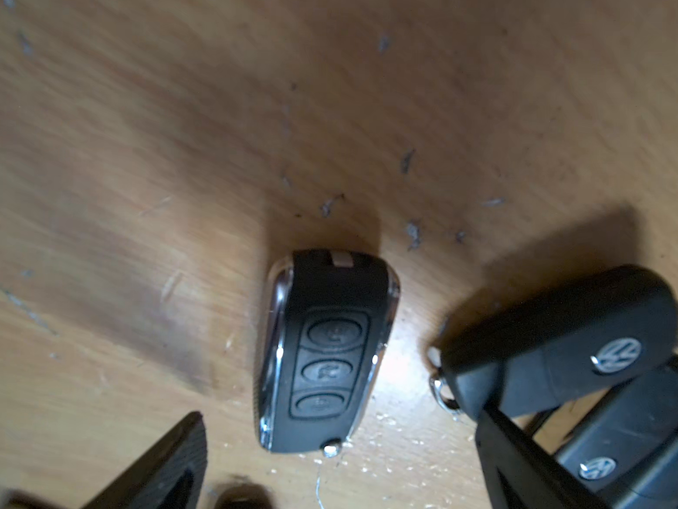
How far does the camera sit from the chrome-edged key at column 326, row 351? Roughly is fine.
0.07 meters
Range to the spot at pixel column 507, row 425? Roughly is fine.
0.09 meters
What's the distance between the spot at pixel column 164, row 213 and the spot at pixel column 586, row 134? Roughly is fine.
0.11 meters
